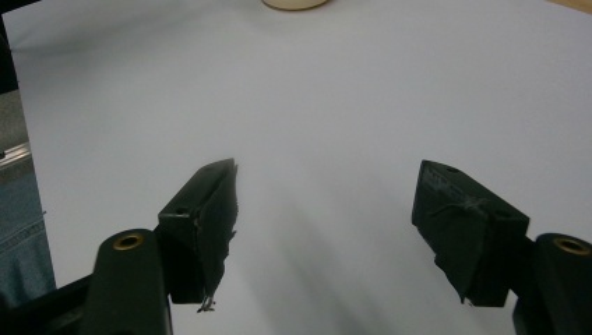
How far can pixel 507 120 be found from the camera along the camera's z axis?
0.225m

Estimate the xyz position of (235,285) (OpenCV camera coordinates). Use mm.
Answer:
(-34, 67, 171)

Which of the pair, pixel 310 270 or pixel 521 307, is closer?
pixel 521 307

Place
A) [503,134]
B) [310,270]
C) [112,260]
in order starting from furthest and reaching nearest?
[503,134], [310,270], [112,260]

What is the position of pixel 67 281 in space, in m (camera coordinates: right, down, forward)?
(-0.136, 0.068, 0.180)

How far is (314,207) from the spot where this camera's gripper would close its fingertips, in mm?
86

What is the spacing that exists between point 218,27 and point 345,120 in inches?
8.27

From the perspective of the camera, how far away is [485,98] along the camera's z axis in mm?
242

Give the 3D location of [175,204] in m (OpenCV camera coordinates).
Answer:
(-0.029, 0.009, 0.072)

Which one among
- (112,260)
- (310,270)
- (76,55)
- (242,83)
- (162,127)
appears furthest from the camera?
(76,55)

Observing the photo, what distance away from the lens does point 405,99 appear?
248mm

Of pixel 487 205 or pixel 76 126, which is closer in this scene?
pixel 487 205

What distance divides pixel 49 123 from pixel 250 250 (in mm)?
233

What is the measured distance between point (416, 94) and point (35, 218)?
16.03 inches

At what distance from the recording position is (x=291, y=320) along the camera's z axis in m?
0.157

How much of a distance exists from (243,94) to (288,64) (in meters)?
0.056

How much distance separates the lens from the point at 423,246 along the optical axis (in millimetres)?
174

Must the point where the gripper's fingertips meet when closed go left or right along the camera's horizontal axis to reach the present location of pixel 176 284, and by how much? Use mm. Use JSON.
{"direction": "left", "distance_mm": 37}

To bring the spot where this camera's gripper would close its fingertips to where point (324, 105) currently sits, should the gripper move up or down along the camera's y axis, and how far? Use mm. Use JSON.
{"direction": "up", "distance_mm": 58}

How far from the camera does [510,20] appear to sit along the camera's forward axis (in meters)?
0.305

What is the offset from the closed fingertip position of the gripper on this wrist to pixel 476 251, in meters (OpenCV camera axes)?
(0.034, 0.014, -0.041)

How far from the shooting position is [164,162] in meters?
0.231

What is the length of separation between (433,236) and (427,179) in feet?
0.058

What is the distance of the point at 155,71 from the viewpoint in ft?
1.005

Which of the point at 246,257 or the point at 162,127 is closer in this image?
the point at 246,257

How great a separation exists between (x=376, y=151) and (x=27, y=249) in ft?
1.199

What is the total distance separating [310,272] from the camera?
0.171 metres
